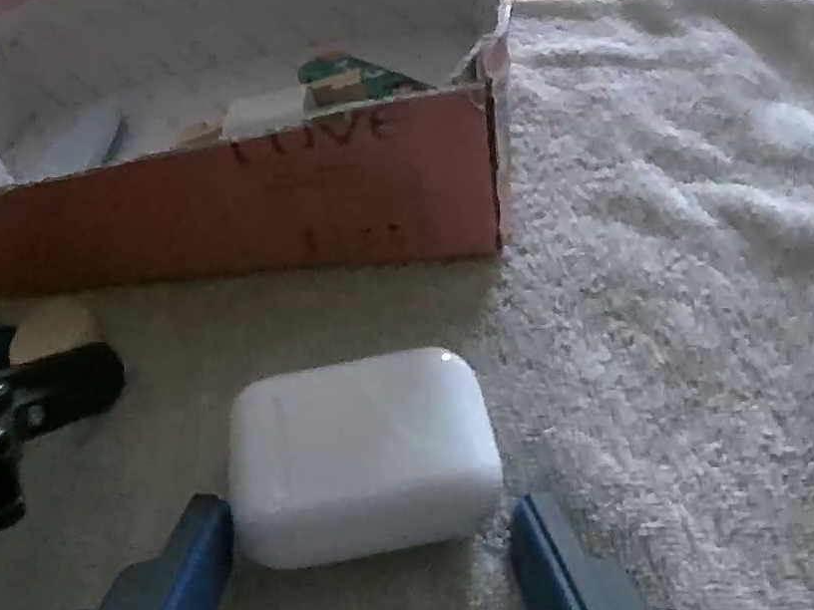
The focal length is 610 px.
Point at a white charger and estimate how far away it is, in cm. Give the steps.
Position in the image: (373, 455)
Endpoints: (229, 483), (492, 432)
Apparent size = sqrt((492 - 229)^2 + (483 - 432)^2) = 268 px
Actual size: about 5.3 cm
Depth = focal length * actual size / apparent size = 610 * 5.3 / 268 = 12.1 cm
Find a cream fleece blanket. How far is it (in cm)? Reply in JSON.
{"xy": [794, 365], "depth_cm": 12.6}
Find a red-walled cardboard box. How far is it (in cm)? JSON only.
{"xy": [191, 14], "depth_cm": 26.7}
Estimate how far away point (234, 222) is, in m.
0.166
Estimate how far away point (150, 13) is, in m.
0.267
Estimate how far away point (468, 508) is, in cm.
11.2
